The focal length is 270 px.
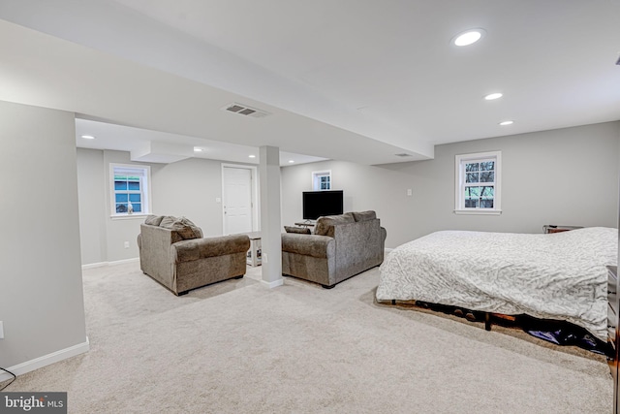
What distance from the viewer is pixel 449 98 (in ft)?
9.32

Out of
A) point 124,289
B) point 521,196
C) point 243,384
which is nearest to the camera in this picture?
point 243,384

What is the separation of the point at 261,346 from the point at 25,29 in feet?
7.82

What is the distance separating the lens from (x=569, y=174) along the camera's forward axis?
163 inches

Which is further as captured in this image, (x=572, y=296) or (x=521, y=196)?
(x=521, y=196)

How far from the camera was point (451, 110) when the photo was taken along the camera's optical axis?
323 centimetres

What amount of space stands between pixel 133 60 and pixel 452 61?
2148 millimetres

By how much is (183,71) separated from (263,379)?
2.08 metres

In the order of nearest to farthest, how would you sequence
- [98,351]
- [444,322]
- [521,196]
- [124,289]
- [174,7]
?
1. [174,7]
2. [98,351]
3. [444,322]
4. [124,289]
5. [521,196]

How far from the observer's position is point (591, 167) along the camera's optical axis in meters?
3.97

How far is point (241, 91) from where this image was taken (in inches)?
77.0

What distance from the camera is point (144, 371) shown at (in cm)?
197

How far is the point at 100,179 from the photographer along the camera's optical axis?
516 centimetres

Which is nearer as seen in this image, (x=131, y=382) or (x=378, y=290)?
(x=131, y=382)

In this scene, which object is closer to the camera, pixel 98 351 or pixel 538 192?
pixel 98 351

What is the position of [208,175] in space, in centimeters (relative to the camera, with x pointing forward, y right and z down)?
(684, -257, -79)

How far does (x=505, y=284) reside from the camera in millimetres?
2393

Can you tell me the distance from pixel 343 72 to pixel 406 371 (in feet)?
7.67

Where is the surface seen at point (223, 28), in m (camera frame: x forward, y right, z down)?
(1.61, -0.52, -1.07)

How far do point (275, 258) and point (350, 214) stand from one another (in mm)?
1324

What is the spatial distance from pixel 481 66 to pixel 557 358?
232 centimetres

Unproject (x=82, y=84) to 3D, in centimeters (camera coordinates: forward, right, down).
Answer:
(169, -142, -77)

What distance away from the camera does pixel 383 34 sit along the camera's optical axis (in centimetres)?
169
